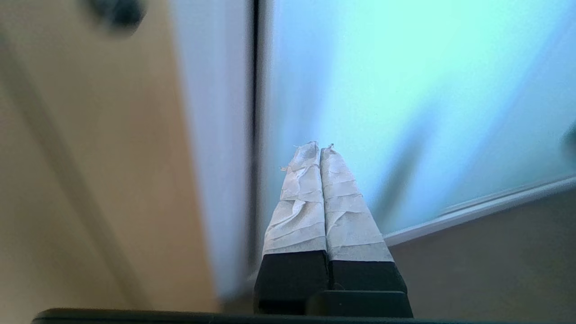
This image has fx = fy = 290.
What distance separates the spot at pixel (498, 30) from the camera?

About 27.5 inches.

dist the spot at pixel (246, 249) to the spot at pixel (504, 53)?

Roughly 33.2 inches in a straight line.

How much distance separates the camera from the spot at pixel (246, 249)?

30.3 inches.

